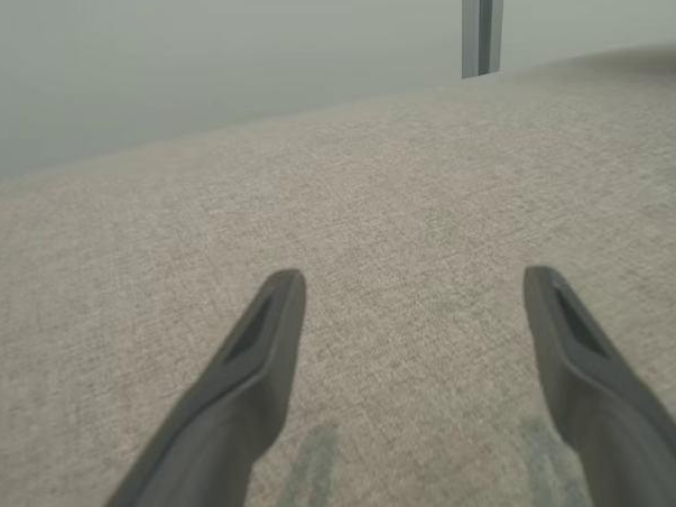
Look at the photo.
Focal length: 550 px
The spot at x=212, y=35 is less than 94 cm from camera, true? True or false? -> true
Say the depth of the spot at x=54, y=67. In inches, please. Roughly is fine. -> approx. 22 in
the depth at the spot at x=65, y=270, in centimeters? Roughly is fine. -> approx. 19 cm
